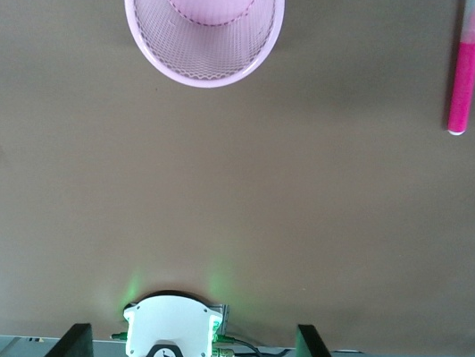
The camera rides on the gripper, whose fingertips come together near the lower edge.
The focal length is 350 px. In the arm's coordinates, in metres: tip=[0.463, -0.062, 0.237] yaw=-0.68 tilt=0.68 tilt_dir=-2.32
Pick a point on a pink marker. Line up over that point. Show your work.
Pink marker: at (458, 100)
Going straight down, the gripper lands at: (216, 104)
Error right in the image: about 0.228 m
Error up in the image: about 0.009 m
Image right, in the arm's axes = (cos(yaw), sin(yaw)) = (cos(-0.68), sin(-0.68)) = (0.778, -0.629)
Image up, in the arm's axes = (-sin(yaw), cos(yaw)) = (0.629, 0.778)
Move = error right * image right + error up * image up = 0.228 * (0.778, -0.629) + 0.009 * (0.629, 0.778) = (0.183, -0.136) m
New position = tip + move = (0.463, -0.062) + (0.183, -0.136) = (0.646, -0.198) m
Length of the move = sqrt(0.183^2 + (-0.136)^2) = 0.228 m
Lined up already (within 0.02 m)? 0.228 >= 0.02, so no
